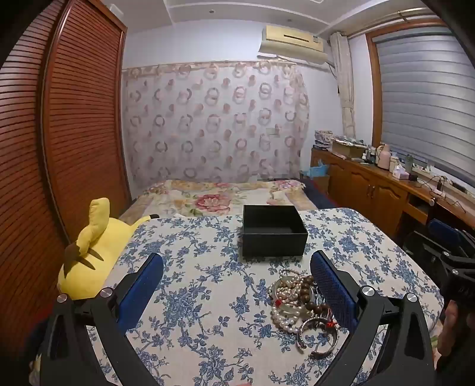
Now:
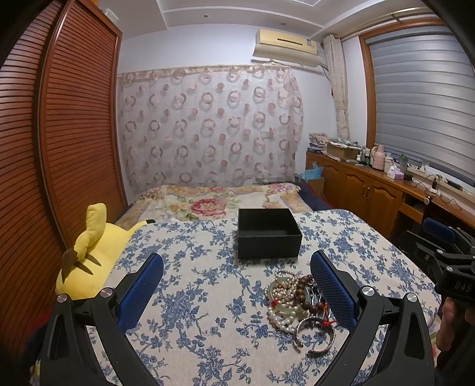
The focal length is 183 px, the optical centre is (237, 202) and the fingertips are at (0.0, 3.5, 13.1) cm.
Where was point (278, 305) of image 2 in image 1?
[282, 305]
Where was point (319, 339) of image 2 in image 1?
[323, 340]
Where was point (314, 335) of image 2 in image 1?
[317, 336]
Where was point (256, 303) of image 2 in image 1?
[260, 302]
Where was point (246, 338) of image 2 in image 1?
[249, 338]
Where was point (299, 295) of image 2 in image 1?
[304, 295]
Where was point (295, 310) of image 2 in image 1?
[299, 310]
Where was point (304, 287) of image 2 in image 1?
[308, 286]
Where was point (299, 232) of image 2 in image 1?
[304, 231]
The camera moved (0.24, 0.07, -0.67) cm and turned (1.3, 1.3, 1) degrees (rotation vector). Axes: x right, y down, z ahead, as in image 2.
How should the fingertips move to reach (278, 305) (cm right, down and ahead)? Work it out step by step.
Match in image 1: (282, 305)
Lens distortion: too large to triangulate
Estimated depth ~ 24.1 cm
Right of the camera ~ 6.3 cm
Down from the camera ~ 15.7 cm
From the fingertips = (right, down, depth) - fingertips = (6.3, 15.7, 24.1) - (0.0, 3.5, 13.1) = (6.3, 12.2, 11.0) cm
Between the fingers? no
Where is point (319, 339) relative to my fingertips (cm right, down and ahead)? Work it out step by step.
Match in image 1: (323, 340)
Lens distortion: too large to triangulate
Estimated depth ~ 18.3 cm
Right of the camera ~ 11.6 cm
Down from the camera ~ 19.4 cm
From the fingertips = (right, down, depth) - fingertips = (11.6, 19.4, 18.3) - (0.0, 3.5, 13.1) = (11.6, 15.9, 5.2) cm
Between the fingers? no
